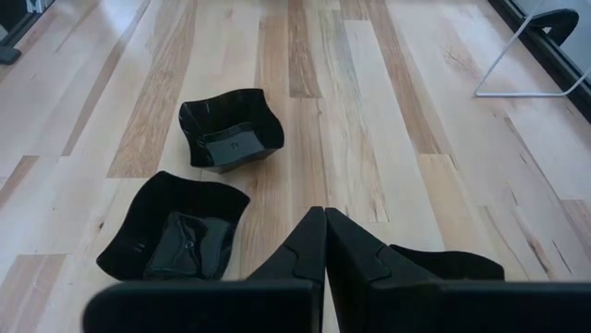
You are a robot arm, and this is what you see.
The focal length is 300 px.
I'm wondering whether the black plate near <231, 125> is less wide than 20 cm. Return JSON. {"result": true}
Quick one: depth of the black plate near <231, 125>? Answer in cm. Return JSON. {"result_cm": 32.5}
